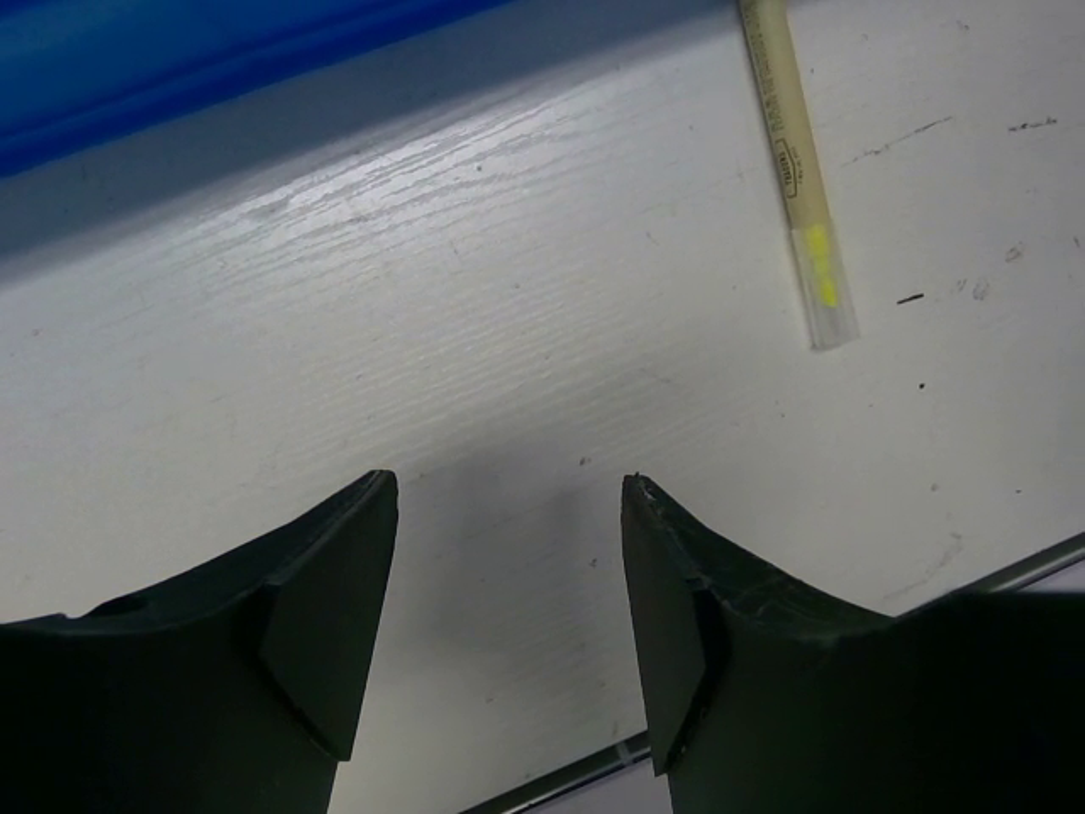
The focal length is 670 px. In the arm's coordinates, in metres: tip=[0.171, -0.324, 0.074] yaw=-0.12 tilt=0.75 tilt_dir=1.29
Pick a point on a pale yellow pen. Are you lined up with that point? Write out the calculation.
Pale yellow pen: at (831, 312)
Going straight down, the gripper lands at: (485, 438)
Gap right in the image ≈ 0.108 m
Gap up in the image ≈ 0.039 m
Image right, in the arm's axes = (cos(yaw), sin(yaw)) = (cos(-0.12), sin(-0.12)) = (0.993, -0.120)
Image up, in the arm's axes = (-sin(yaw), cos(yaw)) = (0.120, 0.993)
Move = gap right * image right + gap up * image up = 0.108 * (0.993, -0.120) + 0.039 * (0.120, 0.993) = (0.112, 0.026) m
Target = tip + move = (0.171, -0.324) + (0.112, 0.026) = (0.283, -0.298) m
Distance to move = sqrt(0.112^2 + 0.026^2) = 0.115 m
Lined up (within 0.02 m)? 0.115 >= 0.02, so no
